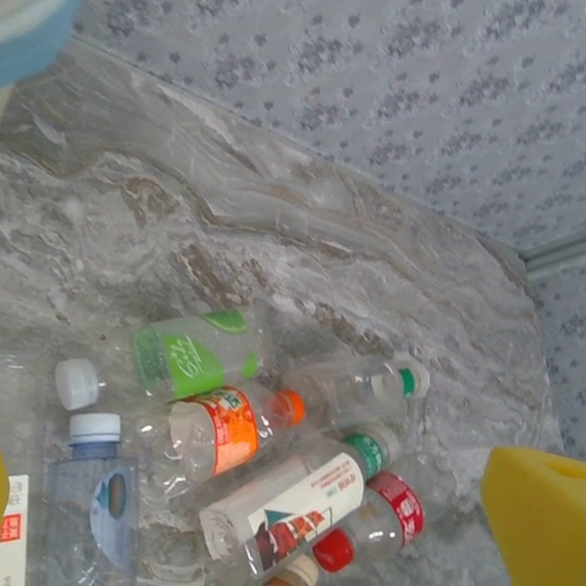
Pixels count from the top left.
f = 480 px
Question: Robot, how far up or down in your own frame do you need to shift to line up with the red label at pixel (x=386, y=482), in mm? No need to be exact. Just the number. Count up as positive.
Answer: -259

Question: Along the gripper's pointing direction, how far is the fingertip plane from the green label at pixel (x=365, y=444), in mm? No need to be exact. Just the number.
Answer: 255

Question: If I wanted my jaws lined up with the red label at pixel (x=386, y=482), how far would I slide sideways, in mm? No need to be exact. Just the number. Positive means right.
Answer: 128

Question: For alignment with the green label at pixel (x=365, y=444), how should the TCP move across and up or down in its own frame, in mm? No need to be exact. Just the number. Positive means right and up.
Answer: 109, -230

